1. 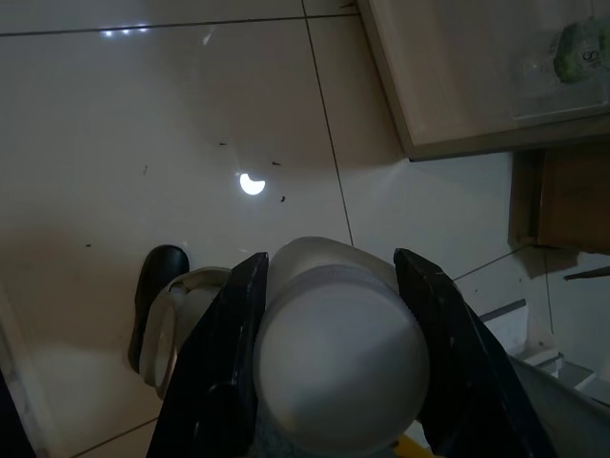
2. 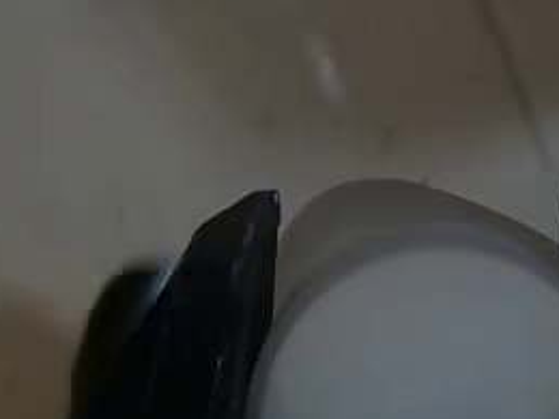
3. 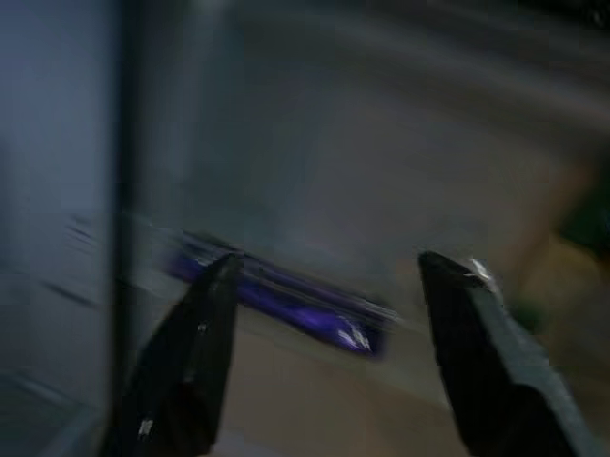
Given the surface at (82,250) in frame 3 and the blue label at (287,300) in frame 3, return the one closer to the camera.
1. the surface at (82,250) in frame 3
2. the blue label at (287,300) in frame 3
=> 2
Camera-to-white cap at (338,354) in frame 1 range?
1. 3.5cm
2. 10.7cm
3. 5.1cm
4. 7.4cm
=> 4
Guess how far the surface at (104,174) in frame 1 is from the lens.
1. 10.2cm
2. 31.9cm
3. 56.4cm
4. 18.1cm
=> 3
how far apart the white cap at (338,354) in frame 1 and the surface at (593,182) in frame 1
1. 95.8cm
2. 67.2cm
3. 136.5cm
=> 1
